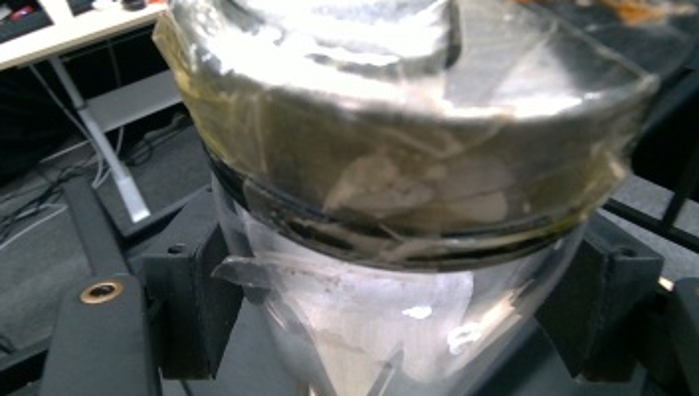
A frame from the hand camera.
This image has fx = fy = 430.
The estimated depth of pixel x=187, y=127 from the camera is 2.07 m.
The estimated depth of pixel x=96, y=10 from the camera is 1.26 m.
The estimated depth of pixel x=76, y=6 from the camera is 1.28 m.
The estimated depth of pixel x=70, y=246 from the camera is 1.52 m.
